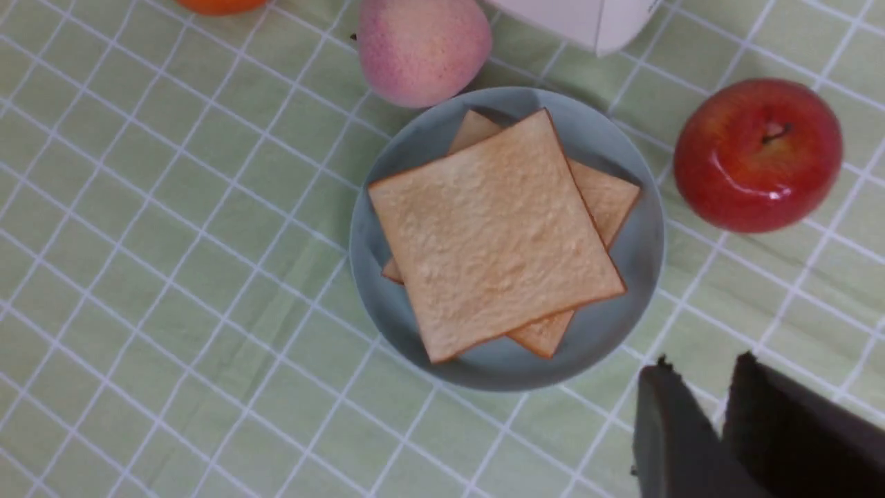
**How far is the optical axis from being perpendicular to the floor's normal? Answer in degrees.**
75

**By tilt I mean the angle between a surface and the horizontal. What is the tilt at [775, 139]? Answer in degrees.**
12

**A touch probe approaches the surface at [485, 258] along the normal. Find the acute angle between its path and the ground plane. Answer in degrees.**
89

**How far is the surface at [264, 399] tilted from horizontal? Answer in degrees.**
0

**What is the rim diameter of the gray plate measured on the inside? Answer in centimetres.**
17.7

